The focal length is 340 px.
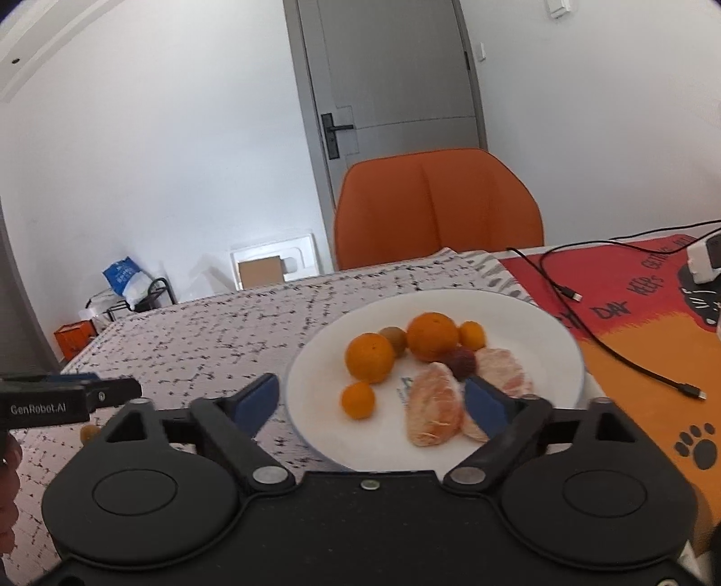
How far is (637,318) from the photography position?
27.0 centimetres

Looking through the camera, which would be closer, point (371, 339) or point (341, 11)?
point (371, 339)

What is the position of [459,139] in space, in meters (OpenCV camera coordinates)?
(0.450, -0.801, 1.526)

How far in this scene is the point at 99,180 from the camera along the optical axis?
1.477m

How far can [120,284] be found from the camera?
1.531 metres

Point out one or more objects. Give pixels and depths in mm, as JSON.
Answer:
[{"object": "white plate", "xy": [541, 325], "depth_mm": 238}, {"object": "dark red fruit", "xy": [461, 363], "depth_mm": 233}, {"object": "brownish kiwi-like fruit", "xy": [393, 339], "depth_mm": 274}, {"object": "small orange fruit", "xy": [358, 400], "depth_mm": 219}, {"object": "peeled citrus segments", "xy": [435, 415], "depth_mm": 196}]

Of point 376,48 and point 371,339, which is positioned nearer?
point 371,339

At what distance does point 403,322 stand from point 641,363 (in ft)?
0.730

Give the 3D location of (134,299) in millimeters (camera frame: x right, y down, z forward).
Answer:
(-1318, 4, 1555)

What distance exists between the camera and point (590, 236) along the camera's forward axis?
882 mm

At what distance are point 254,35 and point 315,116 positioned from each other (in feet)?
1.950

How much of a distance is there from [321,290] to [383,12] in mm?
1628

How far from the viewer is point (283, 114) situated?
1.451m

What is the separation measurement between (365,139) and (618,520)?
66.60 inches

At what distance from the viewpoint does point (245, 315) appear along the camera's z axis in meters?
0.426

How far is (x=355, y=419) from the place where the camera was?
22.4 centimetres

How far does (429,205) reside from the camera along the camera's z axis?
75.0 cm

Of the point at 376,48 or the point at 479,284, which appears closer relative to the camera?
the point at 479,284
